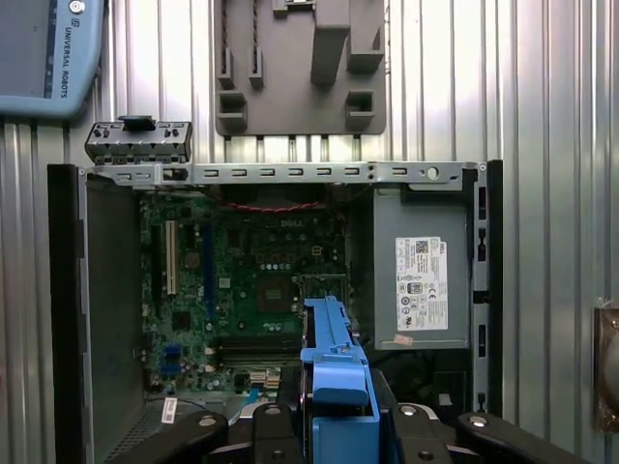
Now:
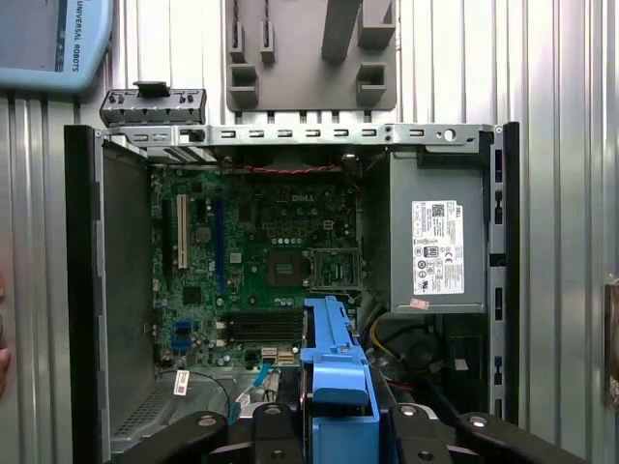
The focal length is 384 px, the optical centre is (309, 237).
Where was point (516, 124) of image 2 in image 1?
[500, 161]
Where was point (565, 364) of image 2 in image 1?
[554, 388]
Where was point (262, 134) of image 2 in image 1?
[245, 173]
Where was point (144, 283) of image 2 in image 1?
[133, 308]
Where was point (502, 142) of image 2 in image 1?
[486, 180]
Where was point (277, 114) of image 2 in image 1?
[266, 138]
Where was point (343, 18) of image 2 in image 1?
[330, 49]
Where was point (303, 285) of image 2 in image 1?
[291, 310]
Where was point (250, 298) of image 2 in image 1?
[240, 323]
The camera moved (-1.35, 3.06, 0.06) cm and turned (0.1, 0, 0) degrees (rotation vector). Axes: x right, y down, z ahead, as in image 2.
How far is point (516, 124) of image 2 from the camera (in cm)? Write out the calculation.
In image 1: (500, 161)
Lens distortion: small
Corrected for the turn = (500, 161) rotated by (-0.1, 0, 0) degrees = (500, 162)
Shift in y = 162 - 124 = 38 px
Pixels from centre = 162 - 237 = -75 px
Depth = (focal length * move down - pixels from centre * move ahead) / shift = (384 * 3.06 - (-75) * 0.06) / 38 = (1175.04 - (-4.5)) / 38 = 1179.54 / 38 = 31.0 cm
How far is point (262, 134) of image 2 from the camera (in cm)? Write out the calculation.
In image 1: (245, 173)
Lens distortion: small
Corrected for the turn = (245, 173) rotated by (-0.1, 0, 0) degrees = (245, 174)
Shift in y = 174 - 134 = 40 px
Pixels from centre = 174 - 237 = -63 px
Depth = (focal length * move down - pixels from centre * move ahead) / shift = (384 * 3.06 - (-63) * 0.06) / 40 = (1175.04 - (-3.78)) / 40 = 1178.82 / 40 = 29.5 cm
